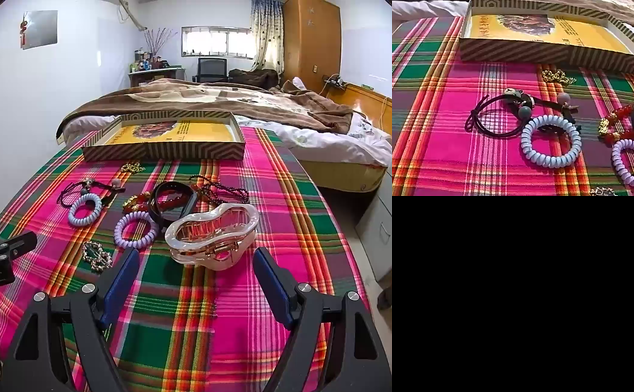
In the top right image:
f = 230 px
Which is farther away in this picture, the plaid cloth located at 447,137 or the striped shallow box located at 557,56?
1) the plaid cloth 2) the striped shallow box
2)
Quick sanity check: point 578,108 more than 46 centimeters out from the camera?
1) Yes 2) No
2)
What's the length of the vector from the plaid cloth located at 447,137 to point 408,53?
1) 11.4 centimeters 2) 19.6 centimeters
2)
